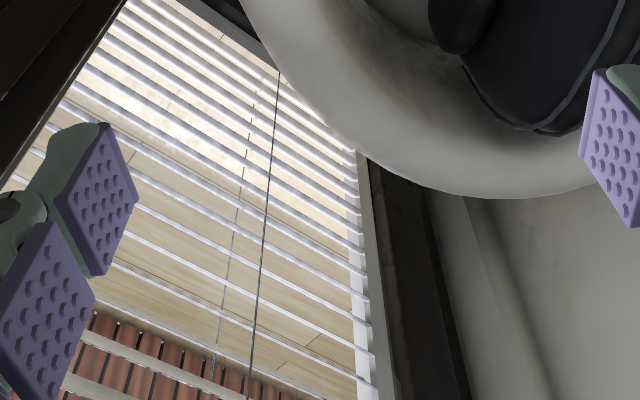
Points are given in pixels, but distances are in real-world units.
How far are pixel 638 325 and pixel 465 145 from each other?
0.996ft

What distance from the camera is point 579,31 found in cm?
61.0

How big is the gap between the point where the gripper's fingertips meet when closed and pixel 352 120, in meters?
0.589

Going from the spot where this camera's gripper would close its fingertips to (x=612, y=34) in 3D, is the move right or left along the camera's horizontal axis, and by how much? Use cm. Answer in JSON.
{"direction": "right", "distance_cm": 28.5}

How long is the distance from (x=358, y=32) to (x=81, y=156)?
70.8cm

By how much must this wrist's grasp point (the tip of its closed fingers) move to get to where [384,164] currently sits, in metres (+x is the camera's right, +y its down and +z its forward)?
(0.077, -0.031, 0.632)

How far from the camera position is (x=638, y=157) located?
11.2cm

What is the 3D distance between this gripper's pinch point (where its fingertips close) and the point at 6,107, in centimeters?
53.1

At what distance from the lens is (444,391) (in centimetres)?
73.3

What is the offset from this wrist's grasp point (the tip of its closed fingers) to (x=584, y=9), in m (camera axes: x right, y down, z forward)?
(0.261, -0.178, 0.465)

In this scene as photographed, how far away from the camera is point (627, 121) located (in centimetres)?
11.5

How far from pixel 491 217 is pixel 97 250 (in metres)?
0.992

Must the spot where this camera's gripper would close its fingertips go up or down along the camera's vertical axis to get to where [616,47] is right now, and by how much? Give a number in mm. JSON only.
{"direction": "up", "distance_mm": 138}

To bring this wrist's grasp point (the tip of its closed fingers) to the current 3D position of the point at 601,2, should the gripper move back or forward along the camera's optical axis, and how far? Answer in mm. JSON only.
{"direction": "forward", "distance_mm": 453}

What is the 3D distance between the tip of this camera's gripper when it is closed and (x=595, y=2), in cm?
56.0

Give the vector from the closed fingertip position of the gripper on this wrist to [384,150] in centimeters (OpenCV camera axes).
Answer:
(7.4, -4.7, 60.7)

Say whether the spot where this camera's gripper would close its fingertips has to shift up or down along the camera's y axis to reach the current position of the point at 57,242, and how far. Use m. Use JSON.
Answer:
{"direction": "down", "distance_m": 0.023}

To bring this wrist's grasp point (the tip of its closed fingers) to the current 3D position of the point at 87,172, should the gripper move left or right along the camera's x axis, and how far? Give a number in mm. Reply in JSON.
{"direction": "left", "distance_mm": 55}

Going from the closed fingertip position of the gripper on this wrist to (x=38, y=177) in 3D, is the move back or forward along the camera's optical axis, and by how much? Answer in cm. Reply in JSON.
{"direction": "back", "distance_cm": 1.8}

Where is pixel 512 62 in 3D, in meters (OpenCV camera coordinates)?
(0.223, -0.159, 0.692)
